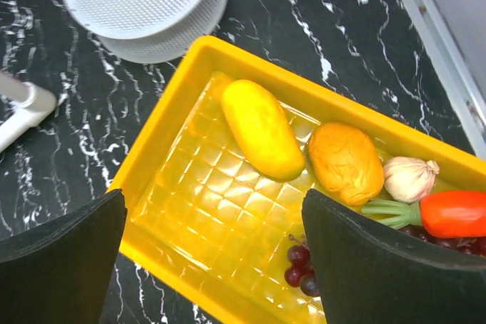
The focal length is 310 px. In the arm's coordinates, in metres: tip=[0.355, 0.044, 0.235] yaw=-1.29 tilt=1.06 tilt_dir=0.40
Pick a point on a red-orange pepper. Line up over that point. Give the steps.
Red-orange pepper: pixel (467, 213)
Where the gripper would land: (248, 202)
Gap right in the picture: about 0.194 m
Gap up in the picture: about -0.014 m
Picture right, in the arm's axes = (cos(yaw), sin(yaw)) = (cos(-1.29), sin(-1.29)) = (0.277, -0.961)
Picture up, in the arm's axes = (-sin(yaw), cos(yaw)) = (0.961, 0.277)
Move = gap right * picture right + gap up * picture up = 0.194 * (0.277, -0.961) + (-0.014) * (0.961, 0.277) = (0.040, -0.190) m
New position = tip + move = (0.355, 0.044) + (0.040, -0.190) = (0.395, -0.146) m
Length of the move = sqrt(0.040^2 + (-0.190)^2) = 0.194 m
Lined up already (within 0.02 m)? 0.194 >= 0.02, so no
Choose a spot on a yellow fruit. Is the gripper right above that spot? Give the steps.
Yellow fruit: pixel (261, 127)
Where the gripper would land: (248, 202)
Gap right in the picture: about 0.021 m
Gap up in the picture: about 0.074 m
Picture right, in the arm's axes = (cos(yaw), sin(yaw)) = (cos(-1.29), sin(-1.29)) = (0.277, -0.961)
Picture up, in the arm's axes = (-sin(yaw), cos(yaw)) = (0.961, 0.277)
Move = gap right * picture right + gap up * picture up = 0.021 * (0.277, -0.961) + 0.074 * (0.961, 0.277) = (0.077, 0.000) m
New position = tip + move = (0.355, 0.044) + (0.077, 0.000) = (0.432, 0.044) m
Length of the move = sqrt(0.077^2 + 0.000^2) = 0.077 m
Lined up (within 0.02 m)? 0.077 >= 0.02, so no
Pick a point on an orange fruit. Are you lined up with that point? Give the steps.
Orange fruit: pixel (346, 161)
Where the gripper would land: (248, 202)
Gap right in the picture: about 0.101 m
Gap up in the picture: about 0.035 m
Picture right, in the arm's axes = (cos(yaw), sin(yaw)) = (cos(-1.29), sin(-1.29)) = (0.277, -0.961)
Picture up, in the arm's axes = (-sin(yaw), cos(yaw)) = (0.961, 0.277)
Move = gap right * picture right + gap up * picture up = 0.101 * (0.277, -0.961) + 0.035 * (0.961, 0.277) = (0.062, -0.087) m
New position = tip + move = (0.355, 0.044) + (0.062, -0.087) = (0.417, -0.043) m
Length of the move = sqrt(0.062^2 + (-0.087)^2) = 0.107 m
Lined up (within 0.02 m)? 0.107 >= 0.02, so no
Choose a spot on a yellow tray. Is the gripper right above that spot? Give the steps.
Yellow tray: pixel (199, 189)
Where the gripper would land: (248, 202)
Gap right in the picture: about -0.059 m
Gap up in the picture: about 0.017 m
Picture right, in the arm's axes = (cos(yaw), sin(yaw)) = (cos(-1.29), sin(-1.29)) = (0.277, -0.961)
Picture up, in the arm's axes = (-sin(yaw), cos(yaw)) = (0.961, 0.277)
Move = gap right * picture right + gap up * picture up = -0.059 * (0.277, -0.961) + 0.017 * (0.961, 0.277) = (0.000, 0.061) m
New position = tip + move = (0.355, 0.044) + (0.000, 0.061) = (0.355, 0.105) m
Length of the move = sqrt(0.000^2 + 0.061^2) = 0.061 m
Lined up (within 0.02 m)? 0.061 >= 0.02, so no
